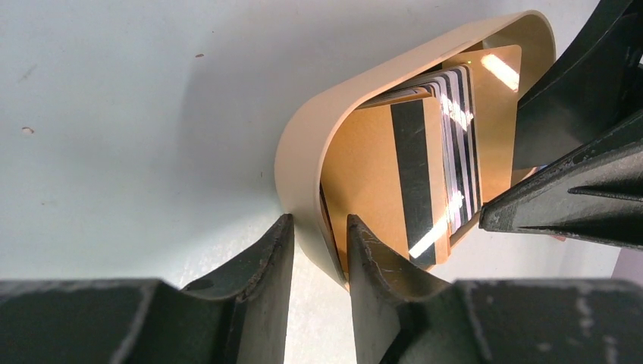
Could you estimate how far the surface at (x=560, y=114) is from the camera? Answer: approx. 166 millimeters
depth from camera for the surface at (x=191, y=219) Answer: approx. 139 millimeters
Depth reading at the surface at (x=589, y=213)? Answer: approx. 134 millimeters
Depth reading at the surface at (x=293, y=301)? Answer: approx. 181 millimeters
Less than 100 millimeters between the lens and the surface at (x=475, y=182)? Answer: nope
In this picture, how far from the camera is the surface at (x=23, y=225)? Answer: approx. 108 millimeters
